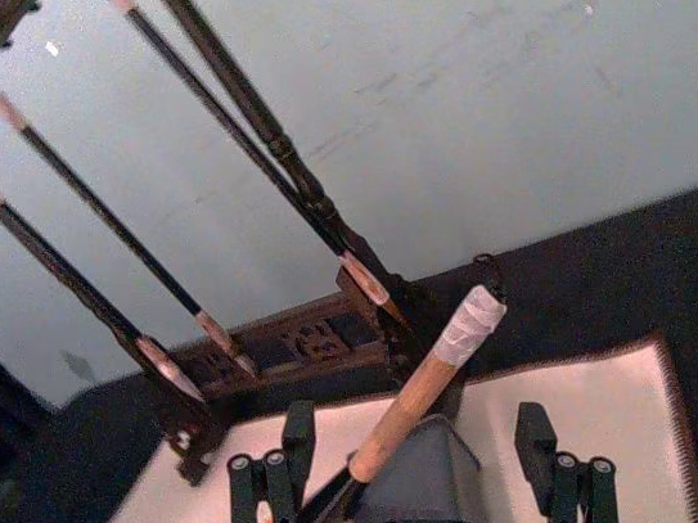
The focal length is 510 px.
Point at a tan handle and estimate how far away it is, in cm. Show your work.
Pixel: (480, 311)
Edge pixels: (410, 376), (437, 396)
Size in the image = √((437 - 410)² + (396 - 376)²) = 34 px
Physical size ≈ 1.3 cm
Distance = focal length · physical size / size in the image = 510 · 1.3 / 34 = 19.5 cm
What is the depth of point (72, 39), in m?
0.453
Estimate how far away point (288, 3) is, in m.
0.383
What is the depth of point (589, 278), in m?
0.371
